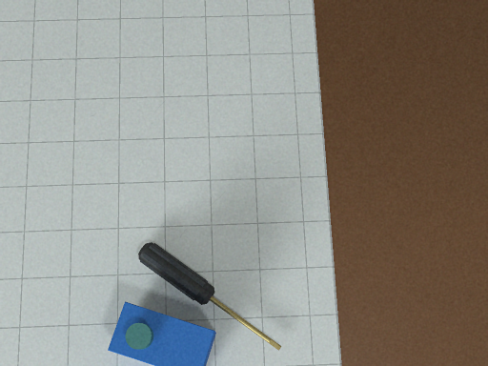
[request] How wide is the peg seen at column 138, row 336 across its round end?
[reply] 18 mm
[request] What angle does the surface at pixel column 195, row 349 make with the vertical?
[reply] 90°
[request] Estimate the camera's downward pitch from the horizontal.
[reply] 75°
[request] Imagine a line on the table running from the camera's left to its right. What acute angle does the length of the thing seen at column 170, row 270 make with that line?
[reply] 35°
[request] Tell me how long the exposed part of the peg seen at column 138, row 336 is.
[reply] 15 mm
